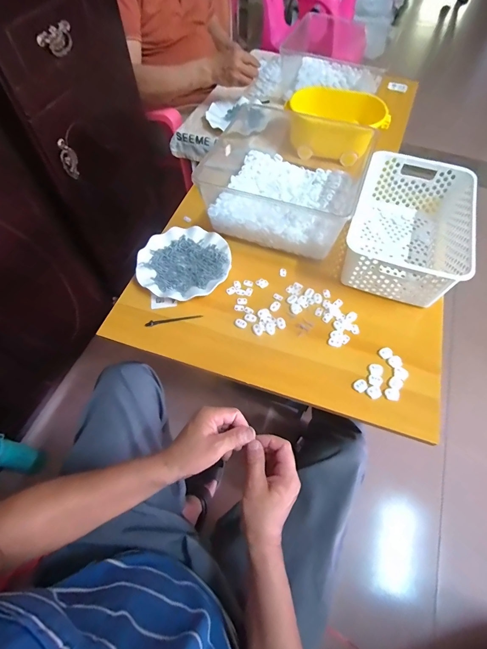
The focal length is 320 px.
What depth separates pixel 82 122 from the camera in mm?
777

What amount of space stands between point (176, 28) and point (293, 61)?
369 millimetres

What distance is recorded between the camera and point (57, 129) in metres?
0.71

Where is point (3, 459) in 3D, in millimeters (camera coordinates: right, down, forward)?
(-578, 325, 776)

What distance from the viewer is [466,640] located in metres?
0.73

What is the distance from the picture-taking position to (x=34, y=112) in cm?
63.9

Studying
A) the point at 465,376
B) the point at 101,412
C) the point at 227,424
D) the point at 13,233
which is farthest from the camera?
the point at 465,376

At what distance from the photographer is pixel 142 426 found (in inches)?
22.68

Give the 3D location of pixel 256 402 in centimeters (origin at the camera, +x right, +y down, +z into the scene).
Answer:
(4.0, 23.8, 98.6)

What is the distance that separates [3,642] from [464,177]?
0.92m

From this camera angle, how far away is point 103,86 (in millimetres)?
766

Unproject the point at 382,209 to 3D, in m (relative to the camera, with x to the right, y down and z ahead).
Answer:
(0.323, -0.267, 0.746)

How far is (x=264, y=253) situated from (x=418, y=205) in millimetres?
377

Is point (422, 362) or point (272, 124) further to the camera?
point (272, 124)

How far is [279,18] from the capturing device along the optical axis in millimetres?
1538

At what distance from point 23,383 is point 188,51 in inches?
43.31

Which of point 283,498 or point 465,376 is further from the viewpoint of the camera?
point 465,376

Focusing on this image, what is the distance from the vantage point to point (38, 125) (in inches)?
25.92

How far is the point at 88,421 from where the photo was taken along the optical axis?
569mm

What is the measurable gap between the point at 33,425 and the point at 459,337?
1439 mm

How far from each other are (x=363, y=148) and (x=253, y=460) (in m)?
0.74

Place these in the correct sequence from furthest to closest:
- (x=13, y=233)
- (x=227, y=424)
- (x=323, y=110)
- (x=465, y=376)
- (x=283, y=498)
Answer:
1. (x=465, y=376)
2. (x=323, y=110)
3. (x=13, y=233)
4. (x=227, y=424)
5. (x=283, y=498)

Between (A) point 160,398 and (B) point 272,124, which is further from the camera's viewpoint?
(B) point 272,124
